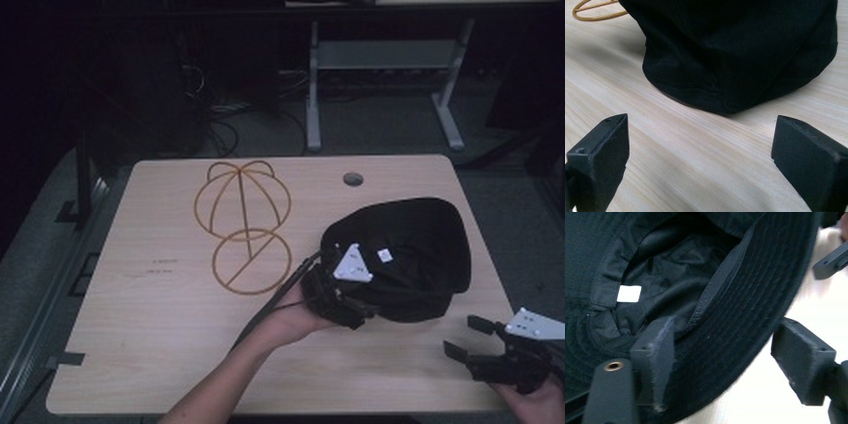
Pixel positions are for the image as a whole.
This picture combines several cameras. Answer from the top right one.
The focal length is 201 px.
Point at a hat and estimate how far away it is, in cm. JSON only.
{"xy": [739, 51], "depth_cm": 12.6}
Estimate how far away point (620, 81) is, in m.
0.211
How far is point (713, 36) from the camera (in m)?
0.129
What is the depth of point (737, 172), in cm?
12.7
